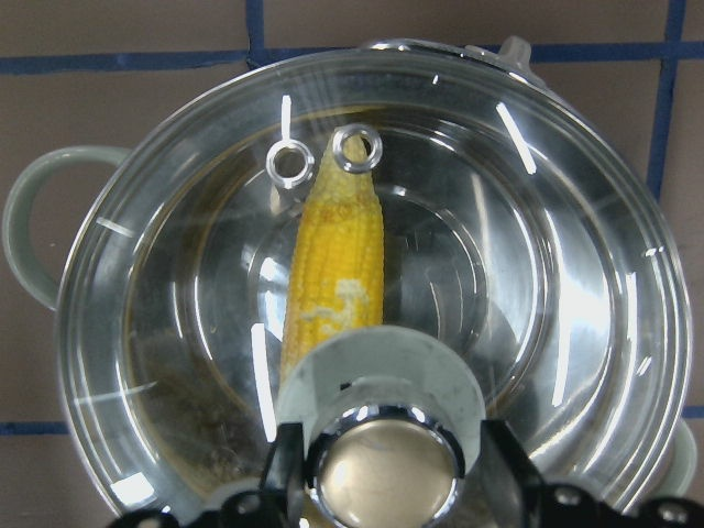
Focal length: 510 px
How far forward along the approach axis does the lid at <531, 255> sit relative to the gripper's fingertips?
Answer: Roughly 11.1 centimeters
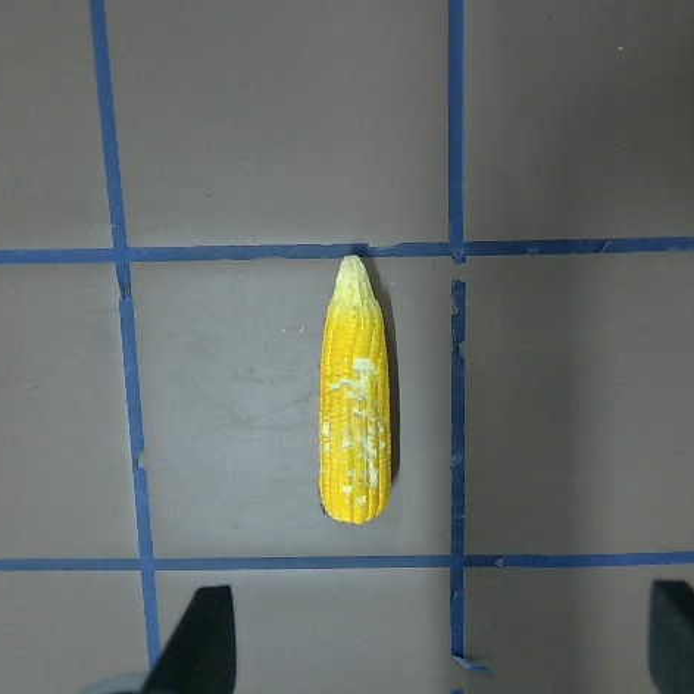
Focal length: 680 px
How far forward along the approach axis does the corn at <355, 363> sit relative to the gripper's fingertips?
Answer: Roughly 29.7 centimeters
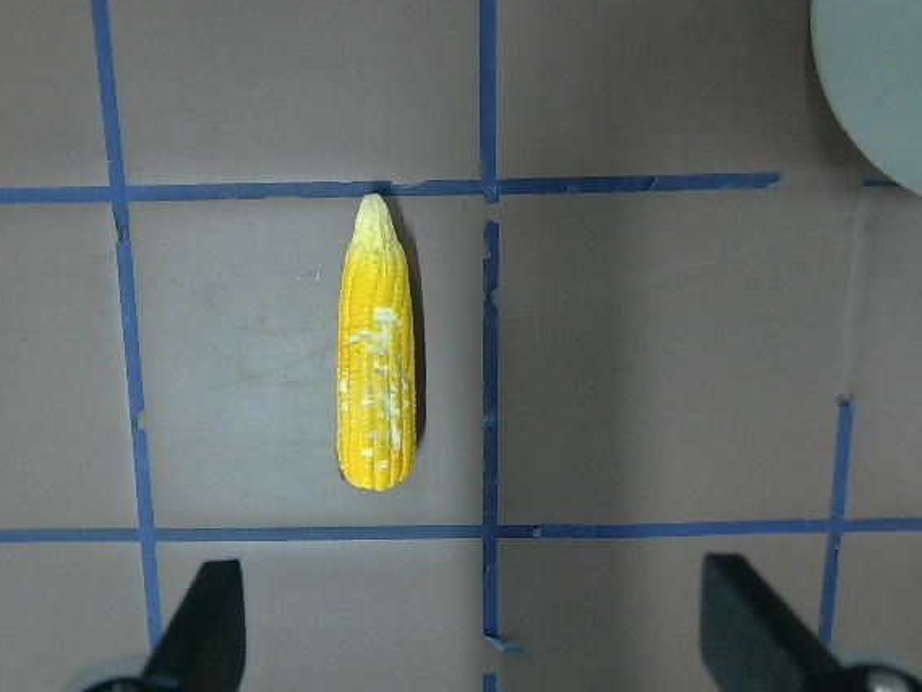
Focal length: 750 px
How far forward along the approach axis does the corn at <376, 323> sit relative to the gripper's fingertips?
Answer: Roughly 29.6 centimeters
